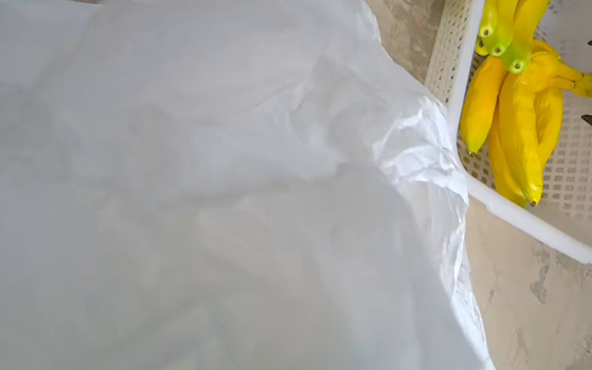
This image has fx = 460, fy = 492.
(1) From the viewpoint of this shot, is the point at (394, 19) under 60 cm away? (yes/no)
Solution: yes
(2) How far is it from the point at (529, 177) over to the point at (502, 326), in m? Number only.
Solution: 0.16
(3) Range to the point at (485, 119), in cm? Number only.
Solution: 45
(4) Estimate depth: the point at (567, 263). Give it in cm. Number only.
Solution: 56
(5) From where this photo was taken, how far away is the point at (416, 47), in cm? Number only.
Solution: 47
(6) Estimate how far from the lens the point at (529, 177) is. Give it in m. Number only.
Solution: 0.44
